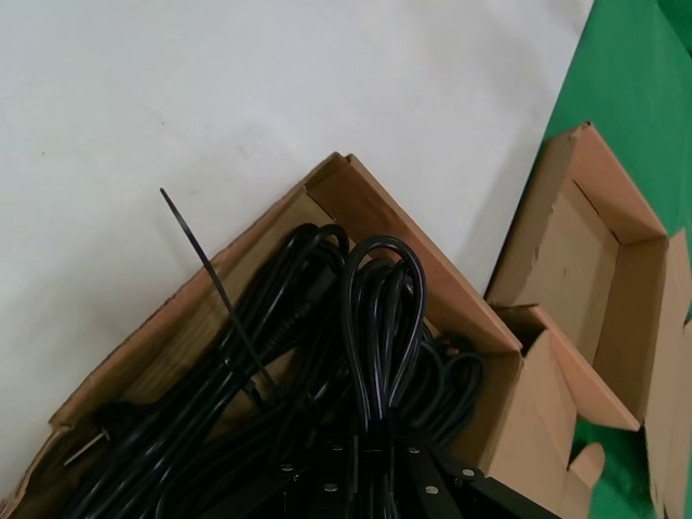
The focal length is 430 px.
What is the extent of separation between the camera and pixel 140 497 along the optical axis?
16.6 cm

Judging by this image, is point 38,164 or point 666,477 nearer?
point 38,164

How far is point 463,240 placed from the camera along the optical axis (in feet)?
1.180

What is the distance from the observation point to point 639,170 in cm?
59.7

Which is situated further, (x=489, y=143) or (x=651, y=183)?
(x=651, y=183)

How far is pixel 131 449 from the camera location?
0.165 metres

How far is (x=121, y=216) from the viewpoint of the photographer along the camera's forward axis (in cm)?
21.4

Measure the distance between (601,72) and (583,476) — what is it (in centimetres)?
51.8

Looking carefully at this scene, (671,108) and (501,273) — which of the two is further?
(671,108)

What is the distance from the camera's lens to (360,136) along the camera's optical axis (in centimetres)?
31.5

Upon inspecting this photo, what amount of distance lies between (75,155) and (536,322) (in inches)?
12.57

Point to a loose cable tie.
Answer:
(220,289)

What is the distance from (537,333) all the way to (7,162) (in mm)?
349

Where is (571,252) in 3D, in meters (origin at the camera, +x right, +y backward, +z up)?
(0.242, -0.457, 0.011)

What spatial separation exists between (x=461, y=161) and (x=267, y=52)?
0.618 feet

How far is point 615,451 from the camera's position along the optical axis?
43.7 cm

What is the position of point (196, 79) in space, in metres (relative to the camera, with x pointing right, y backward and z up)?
(-0.090, -0.250, 0.109)

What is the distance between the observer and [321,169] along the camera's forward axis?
9.31 inches
